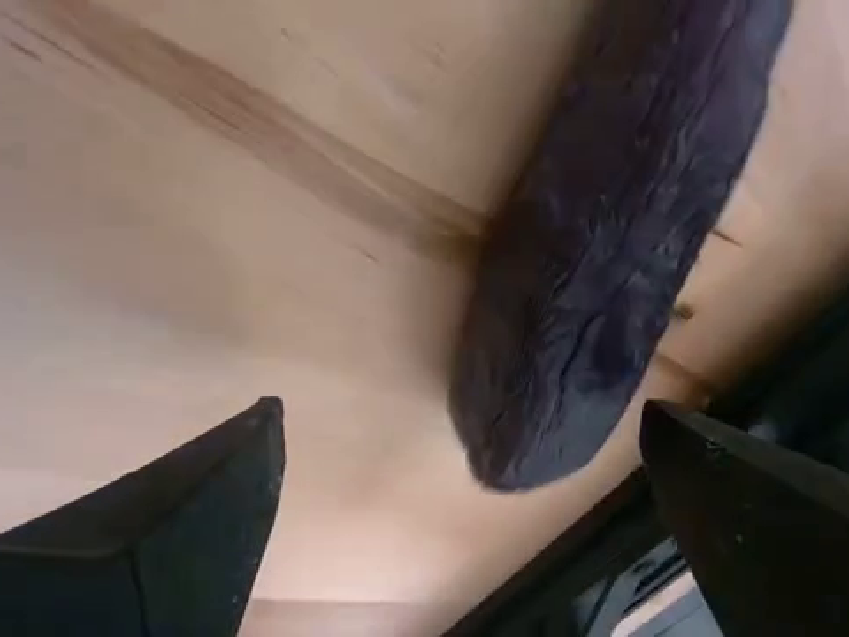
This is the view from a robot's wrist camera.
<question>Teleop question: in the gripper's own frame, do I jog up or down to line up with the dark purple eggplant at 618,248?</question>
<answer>up</answer>
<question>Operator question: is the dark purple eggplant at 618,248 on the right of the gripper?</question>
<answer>Yes</answer>
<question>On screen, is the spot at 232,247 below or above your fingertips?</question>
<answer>Above</answer>
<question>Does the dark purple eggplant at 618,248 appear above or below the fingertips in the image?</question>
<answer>Above</answer>
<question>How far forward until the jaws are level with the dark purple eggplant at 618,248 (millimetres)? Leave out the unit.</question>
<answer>6</answer>
